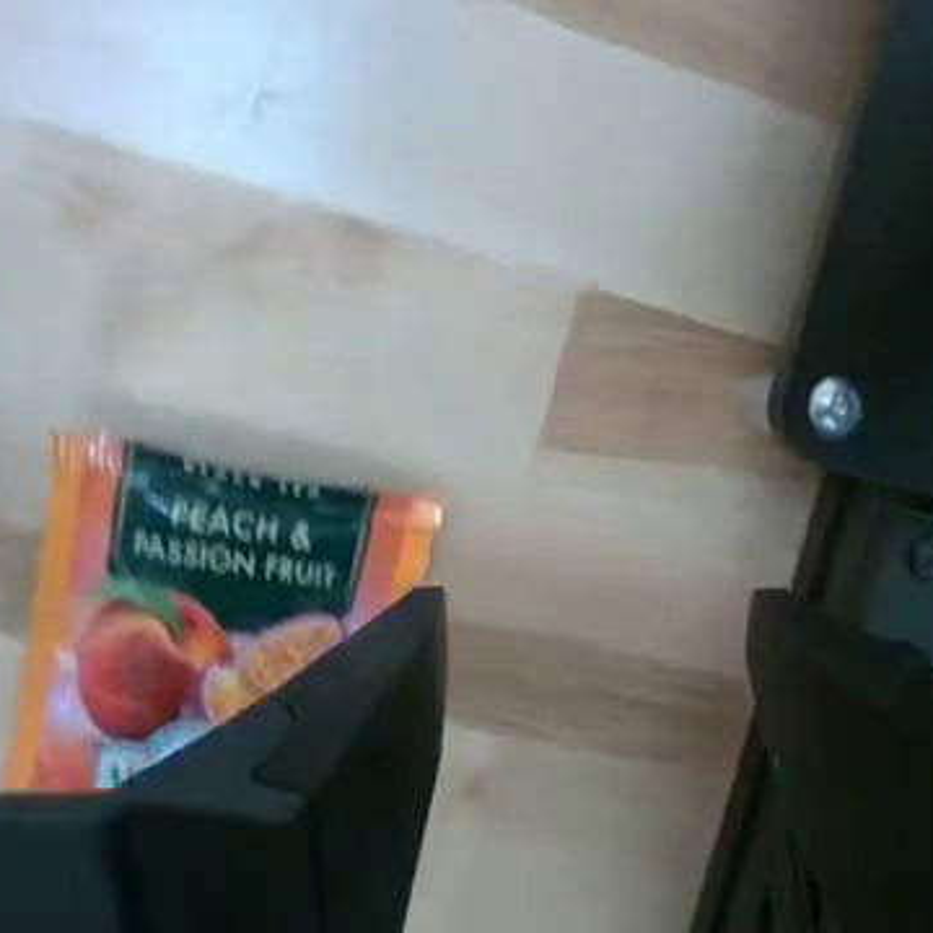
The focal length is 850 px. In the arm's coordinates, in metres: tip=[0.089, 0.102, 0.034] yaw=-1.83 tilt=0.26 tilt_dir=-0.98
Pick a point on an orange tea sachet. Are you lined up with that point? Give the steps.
Orange tea sachet: pixel (218, 568)
Spot straight below the gripper: (525, 522)
Error right in the picture ≈ -0.055 m
Error up in the picture ≈ -0.006 m
Picture right, in the arm's axes = (cos(yaw), sin(yaw)) = (cos(-1.83), sin(-1.83)) = (-0.256, -0.967)
Picture up, in the arm's axes = (-sin(yaw), cos(yaw)) = (0.967, -0.256)
Move = error right * picture right + error up * picture up = -0.055 * (-0.256, -0.967) + (-0.006) * (0.967, -0.256) = (0.008, 0.055) m
New position = tip + move = (0.089, 0.102) + (0.008, 0.055) = (0.097, 0.157) m
Length of the move = sqrt(0.008^2 + 0.055^2) = 0.056 m
Lined up (within 0.02 m)? 0.056 >= 0.02, so no
